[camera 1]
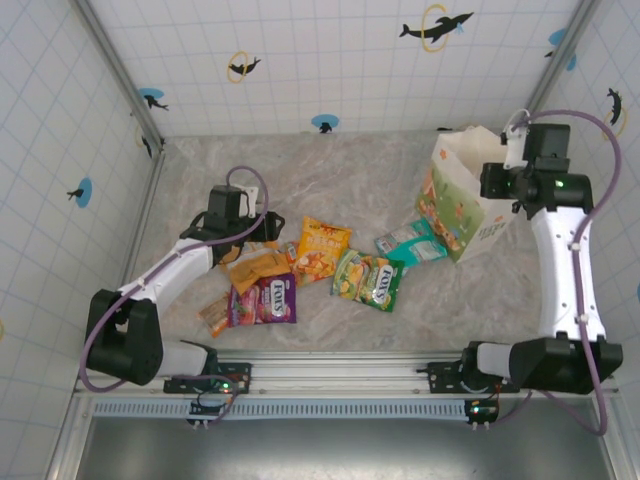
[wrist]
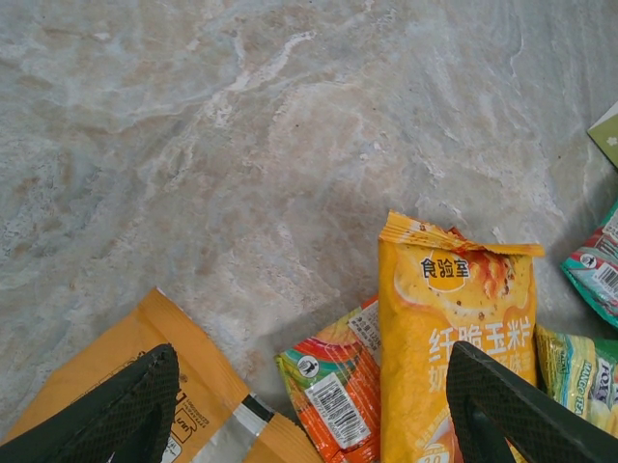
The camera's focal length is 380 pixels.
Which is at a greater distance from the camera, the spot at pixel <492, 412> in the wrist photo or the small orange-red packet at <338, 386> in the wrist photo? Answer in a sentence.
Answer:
Of the spot at pixel <492, 412> in the wrist photo and the small orange-red packet at <338, 386> in the wrist photo, the more distant from the viewpoint is the small orange-red packet at <338, 386> in the wrist photo.
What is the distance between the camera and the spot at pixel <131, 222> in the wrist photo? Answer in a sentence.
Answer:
The range from the camera to the spot at pixel <131, 222> in the wrist photo is 8.1 inches.
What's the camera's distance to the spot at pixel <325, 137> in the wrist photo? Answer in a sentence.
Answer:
The range from the camera to the spot at pixel <325, 137> in the wrist photo is 10.5 inches.
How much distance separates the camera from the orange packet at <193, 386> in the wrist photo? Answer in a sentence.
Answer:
The camera sees the orange packet at <193, 386> in the wrist photo at a depth of 6.9 inches.
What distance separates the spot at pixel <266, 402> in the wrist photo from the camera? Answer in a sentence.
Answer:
Relative to the camera, the spot at pixel <266, 402> in the wrist photo sits at a depth of 8.0 inches.
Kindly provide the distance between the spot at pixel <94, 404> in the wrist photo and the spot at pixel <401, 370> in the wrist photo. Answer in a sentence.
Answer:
The distance from the spot at pixel <94, 404> in the wrist photo to the spot at pixel <401, 370> in the wrist photo is 5.7 inches.
